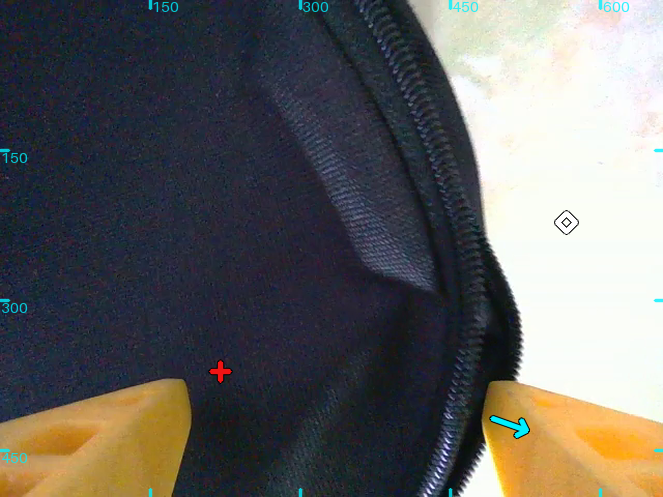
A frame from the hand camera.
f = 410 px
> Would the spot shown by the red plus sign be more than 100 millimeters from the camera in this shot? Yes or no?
Yes.
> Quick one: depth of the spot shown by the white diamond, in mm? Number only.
148
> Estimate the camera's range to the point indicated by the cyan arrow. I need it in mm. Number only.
75
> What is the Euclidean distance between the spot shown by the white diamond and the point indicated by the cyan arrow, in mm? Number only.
99
